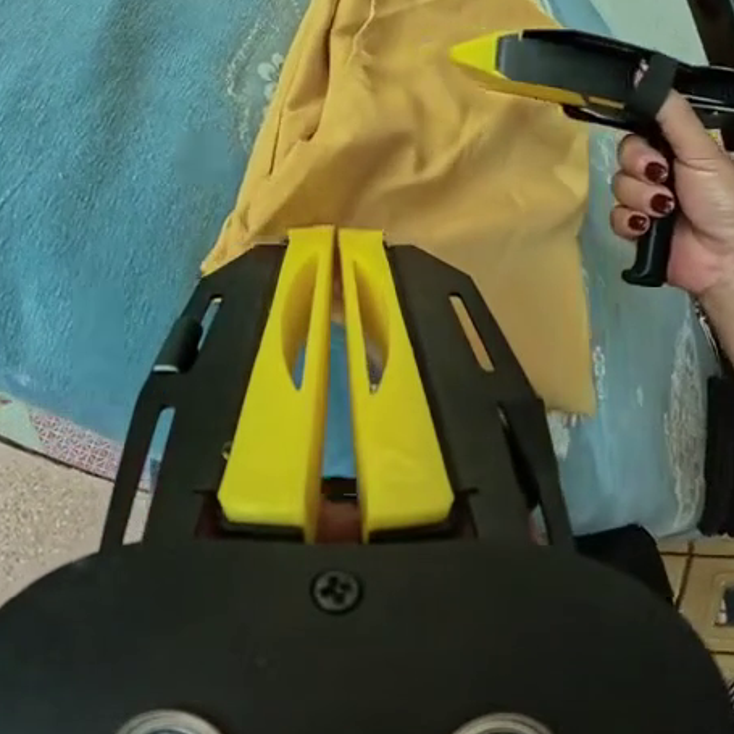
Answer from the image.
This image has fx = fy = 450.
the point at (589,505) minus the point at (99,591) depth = 42 centimetres
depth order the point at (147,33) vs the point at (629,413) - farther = The point at (629,413)
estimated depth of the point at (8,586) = 57 centimetres
